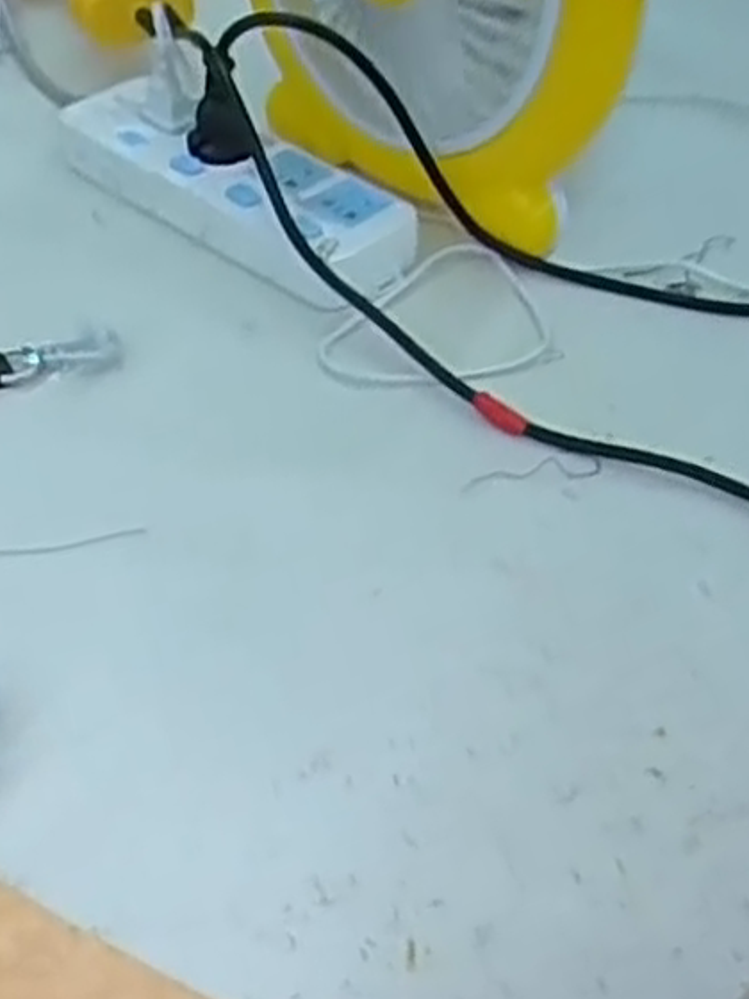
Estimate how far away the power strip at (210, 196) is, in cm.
63.7
